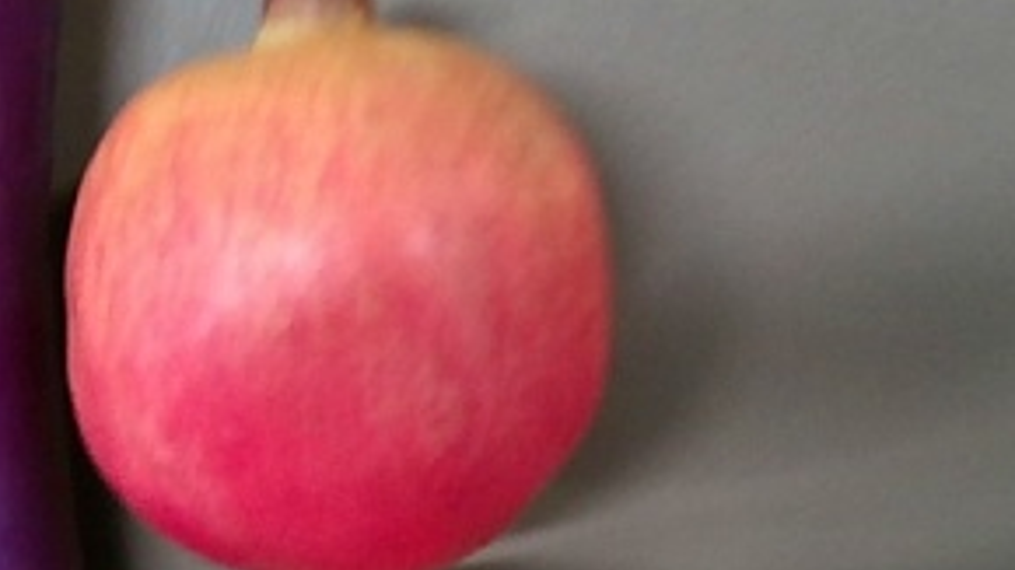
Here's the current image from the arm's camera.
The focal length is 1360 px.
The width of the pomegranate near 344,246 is 2.9in.
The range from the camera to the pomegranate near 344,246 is 6.3in.
